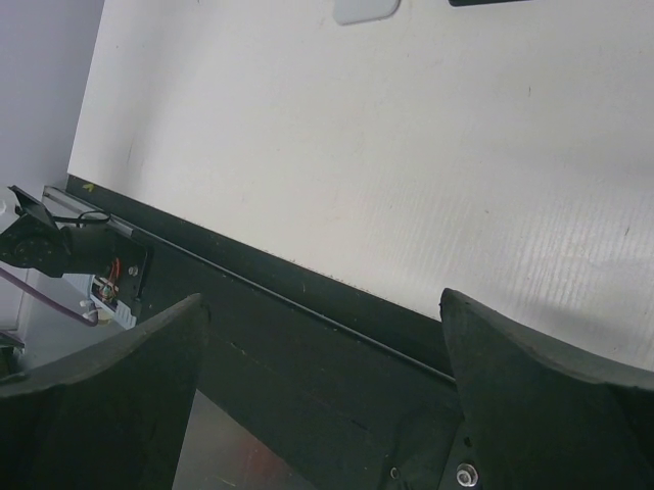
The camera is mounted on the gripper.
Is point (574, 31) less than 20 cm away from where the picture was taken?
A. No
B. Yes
A
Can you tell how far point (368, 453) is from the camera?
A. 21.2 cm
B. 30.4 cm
B
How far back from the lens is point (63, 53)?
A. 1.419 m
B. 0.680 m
B
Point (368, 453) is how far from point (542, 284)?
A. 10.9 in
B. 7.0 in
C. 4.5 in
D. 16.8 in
B
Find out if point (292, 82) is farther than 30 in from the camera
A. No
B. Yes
A
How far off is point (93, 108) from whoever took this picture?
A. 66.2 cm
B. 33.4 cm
A
